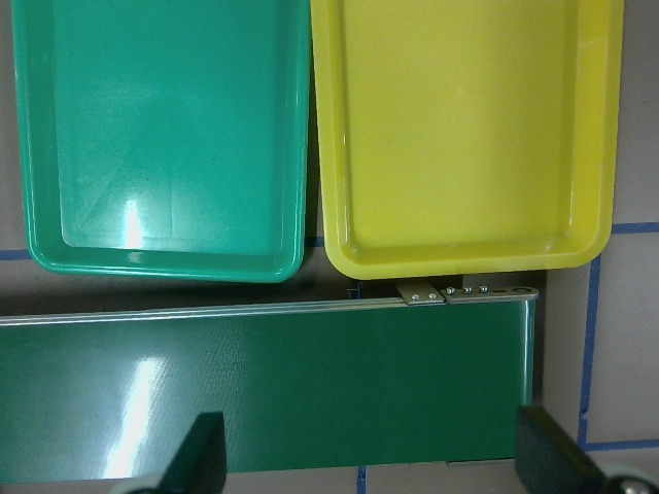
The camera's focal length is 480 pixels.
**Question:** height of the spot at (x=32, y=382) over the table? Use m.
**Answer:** ~0.069 m

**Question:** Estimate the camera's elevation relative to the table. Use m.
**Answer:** ~0.456 m

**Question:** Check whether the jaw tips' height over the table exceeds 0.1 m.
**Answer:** Yes

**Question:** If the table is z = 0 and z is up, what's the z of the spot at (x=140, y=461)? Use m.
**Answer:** ~0.070 m

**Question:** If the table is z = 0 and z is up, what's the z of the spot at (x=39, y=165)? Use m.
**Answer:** ~0.017 m

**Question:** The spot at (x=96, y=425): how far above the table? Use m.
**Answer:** ~0.070 m

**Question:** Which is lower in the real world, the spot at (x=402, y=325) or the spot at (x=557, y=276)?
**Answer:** The spot at (x=557, y=276)

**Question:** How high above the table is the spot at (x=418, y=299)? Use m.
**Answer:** ~0.065 m

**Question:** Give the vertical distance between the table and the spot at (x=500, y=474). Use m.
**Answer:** ~0.000 m

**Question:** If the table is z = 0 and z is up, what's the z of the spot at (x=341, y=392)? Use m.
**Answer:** ~0.070 m

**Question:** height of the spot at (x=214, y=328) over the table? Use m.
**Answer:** ~0.070 m

